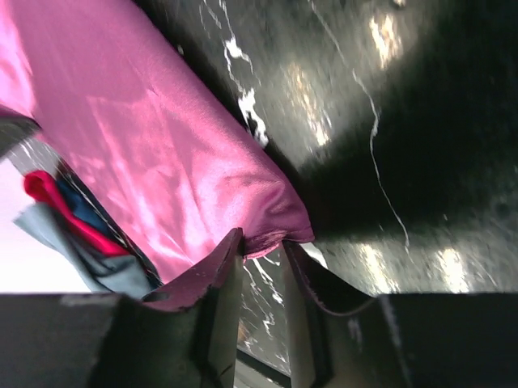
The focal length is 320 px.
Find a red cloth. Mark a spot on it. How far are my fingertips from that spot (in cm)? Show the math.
Where the fingertips would meet: pixel (258, 238), depth ≈ 14.9 cm
Red cloth: pixel (40, 186), depth ≈ 39.2 cm
Forward = object depth − fingertip depth = 39.2 − 14.9 = 24.3 cm
Right of the fingertips ≈ -27.5 cm
Down from the fingertips ≈ -3.3 cm
Distance = √(forward² + right² + down²) = √(24.3² + (-27.5)² + (-3.3)²) = 36.8 cm
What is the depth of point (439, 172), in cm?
8.5
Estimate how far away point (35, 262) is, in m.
0.70
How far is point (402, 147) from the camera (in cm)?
8.7
